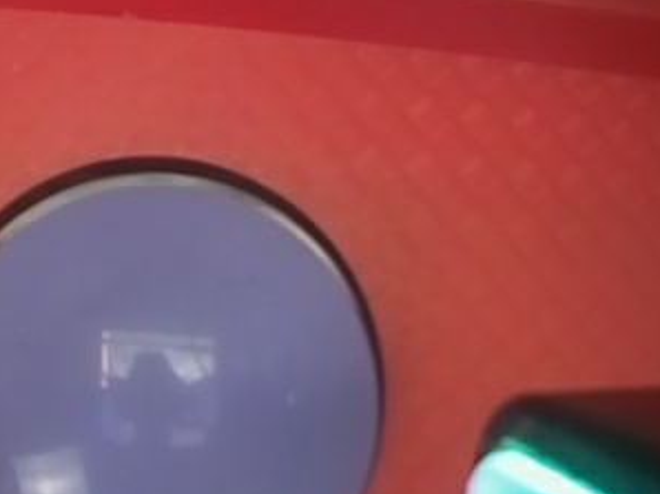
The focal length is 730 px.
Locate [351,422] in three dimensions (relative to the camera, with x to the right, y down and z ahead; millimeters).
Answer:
(3, 27, 115)

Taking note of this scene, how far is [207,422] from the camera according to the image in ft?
0.35

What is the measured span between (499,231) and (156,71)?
0.258 ft

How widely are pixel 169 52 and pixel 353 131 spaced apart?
41 millimetres

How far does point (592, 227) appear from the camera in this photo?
0.541 ft

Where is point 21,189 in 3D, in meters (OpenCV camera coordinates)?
(-0.060, -0.011, 0.137)

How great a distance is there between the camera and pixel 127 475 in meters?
0.10

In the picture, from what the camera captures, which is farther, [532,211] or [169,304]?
[532,211]

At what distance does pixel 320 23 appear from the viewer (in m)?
0.15

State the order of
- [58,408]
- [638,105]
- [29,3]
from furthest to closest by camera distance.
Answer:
[638,105] → [29,3] → [58,408]

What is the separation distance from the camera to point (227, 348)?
4.33 inches

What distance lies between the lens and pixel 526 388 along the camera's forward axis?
0.16 metres

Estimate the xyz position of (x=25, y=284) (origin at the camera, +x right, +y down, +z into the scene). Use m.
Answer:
(-0.045, 0.006, 0.105)

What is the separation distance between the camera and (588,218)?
16.5cm

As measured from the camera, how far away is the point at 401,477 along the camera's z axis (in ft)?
0.50

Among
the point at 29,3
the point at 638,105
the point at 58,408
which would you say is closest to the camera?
the point at 58,408

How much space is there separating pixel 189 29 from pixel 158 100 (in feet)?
0.05

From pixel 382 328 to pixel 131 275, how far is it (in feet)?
0.20

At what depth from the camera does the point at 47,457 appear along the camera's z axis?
0.338ft

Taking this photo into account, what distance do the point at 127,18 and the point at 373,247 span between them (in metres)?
0.07

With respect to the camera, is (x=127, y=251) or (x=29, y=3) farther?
(x=29, y=3)

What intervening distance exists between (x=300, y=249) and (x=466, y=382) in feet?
0.19
